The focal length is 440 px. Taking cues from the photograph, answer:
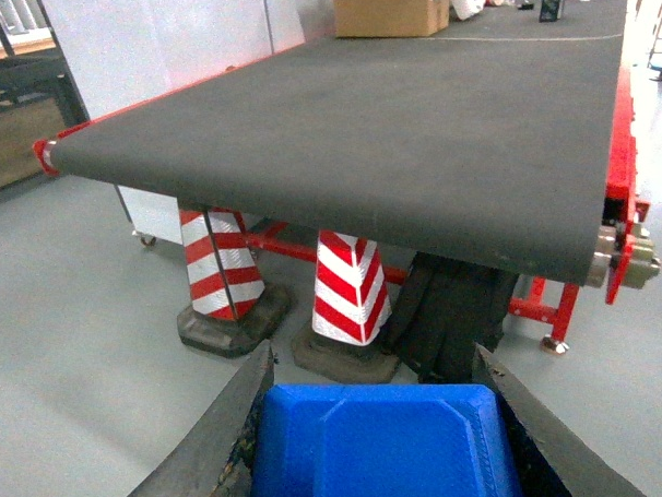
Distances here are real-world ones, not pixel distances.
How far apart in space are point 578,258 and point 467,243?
0.148 m

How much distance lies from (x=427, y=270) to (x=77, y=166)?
0.943m

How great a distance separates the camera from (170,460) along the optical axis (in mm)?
64

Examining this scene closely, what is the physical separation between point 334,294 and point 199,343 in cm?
55.6

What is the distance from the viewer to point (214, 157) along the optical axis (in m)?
0.906

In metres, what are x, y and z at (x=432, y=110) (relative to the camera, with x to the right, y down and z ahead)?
(0.236, -0.323, 1.017)

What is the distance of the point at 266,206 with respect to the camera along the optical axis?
0.821 m

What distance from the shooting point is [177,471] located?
6.2cm

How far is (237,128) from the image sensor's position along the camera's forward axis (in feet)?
3.441

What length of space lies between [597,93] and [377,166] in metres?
0.631

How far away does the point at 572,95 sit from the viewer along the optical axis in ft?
3.348

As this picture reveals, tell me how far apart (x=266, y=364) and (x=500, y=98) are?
111.7cm

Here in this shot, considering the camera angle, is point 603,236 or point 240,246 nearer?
point 603,236

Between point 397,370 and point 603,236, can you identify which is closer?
point 603,236

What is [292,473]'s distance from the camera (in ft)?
0.225

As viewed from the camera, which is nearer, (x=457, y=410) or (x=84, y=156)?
(x=457, y=410)

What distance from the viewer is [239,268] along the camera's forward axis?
1.480 meters

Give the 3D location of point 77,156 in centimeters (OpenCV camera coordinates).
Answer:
(-61.3, -22.2, 106.3)

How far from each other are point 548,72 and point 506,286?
1.992 ft

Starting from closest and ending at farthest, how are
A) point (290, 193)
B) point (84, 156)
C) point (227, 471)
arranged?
point (227, 471), point (290, 193), point (84, 156)

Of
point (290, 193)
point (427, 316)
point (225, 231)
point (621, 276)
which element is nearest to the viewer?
point (621, 276)

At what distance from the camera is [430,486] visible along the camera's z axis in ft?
0.203

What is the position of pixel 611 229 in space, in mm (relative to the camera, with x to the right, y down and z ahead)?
(372, -25, 566)
